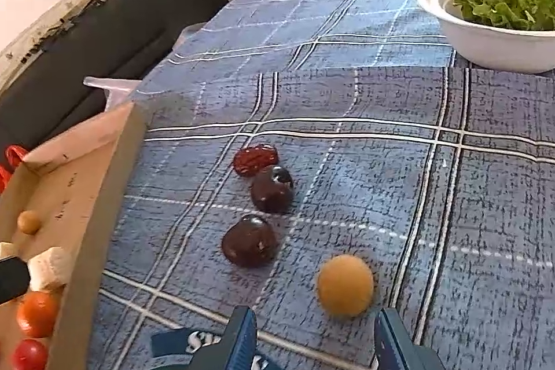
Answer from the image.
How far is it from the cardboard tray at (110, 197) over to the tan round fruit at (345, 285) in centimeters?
about 21.3 centimetres
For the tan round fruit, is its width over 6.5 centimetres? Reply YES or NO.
NO
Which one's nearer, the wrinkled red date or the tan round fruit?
the tan round fruit
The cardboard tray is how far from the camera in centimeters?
about 25.8 centimetres
